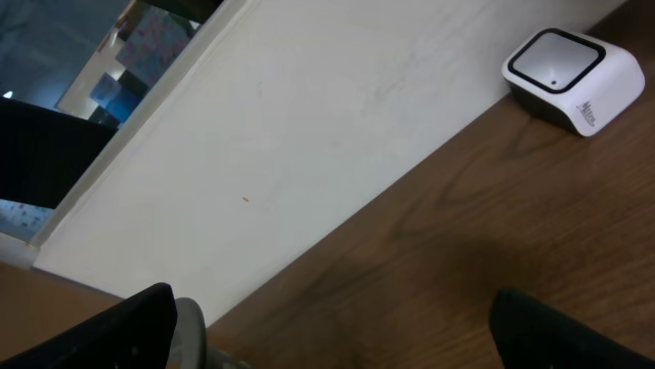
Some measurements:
Q1. Estimate depth: point [427, 205].
A1. Close to 0.505 m.

Q2. Now find how far point [293, 76] is from point [423, 232].
A2. That's roughly 0.287 m.

Q3. Estimate depth: point [293, 76].
A3. About 0.454 m from the camera.

Q4. distance camera point [164, 208]
A4. I'd say 0.545 m.

Q5. Give me the direct distance from point [427, 205] to point [231, 132].
A5. That's roughly 0.311 m.

